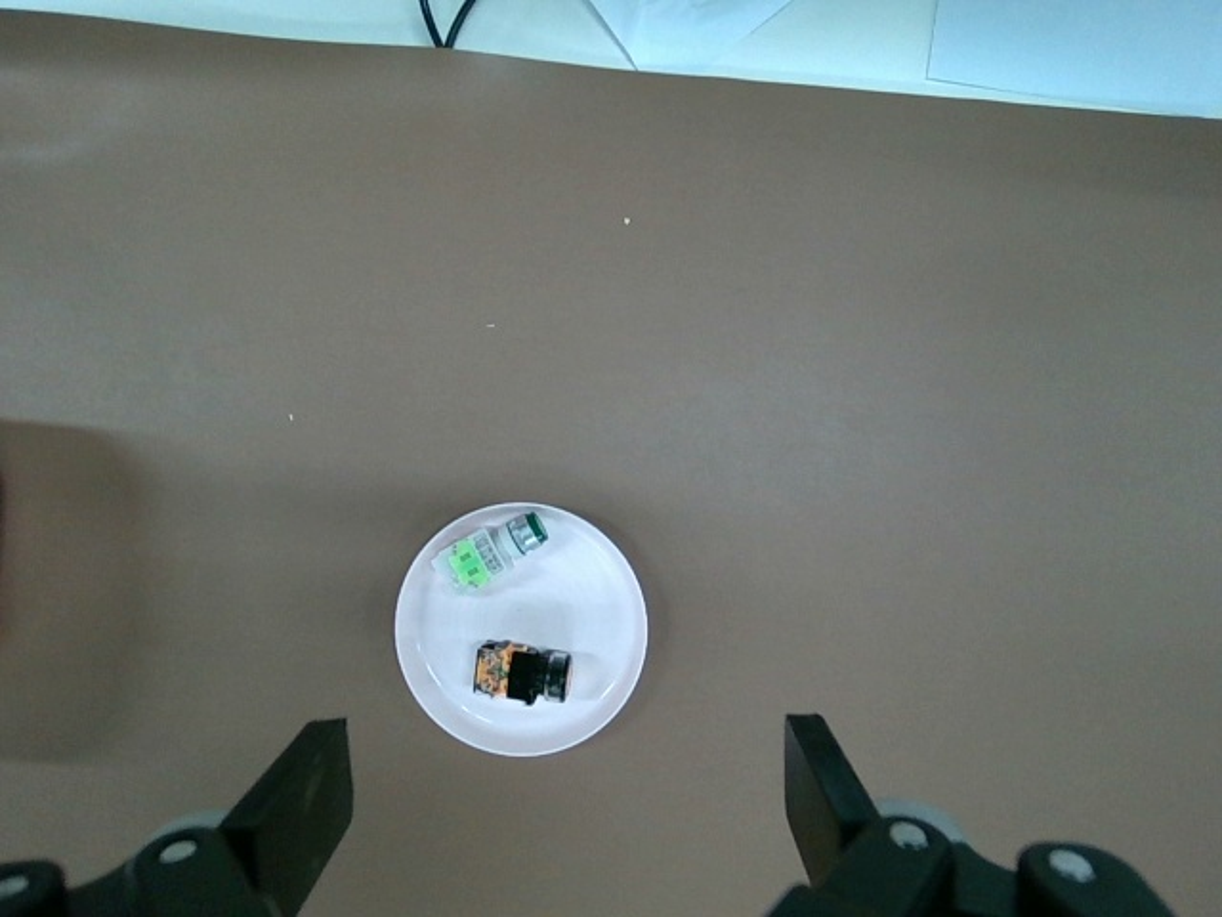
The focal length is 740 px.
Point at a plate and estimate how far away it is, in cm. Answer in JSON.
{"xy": [569, 597], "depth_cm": 55.1}
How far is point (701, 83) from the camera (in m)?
0.556
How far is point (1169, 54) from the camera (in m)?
0.545
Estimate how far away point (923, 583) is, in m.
0.546
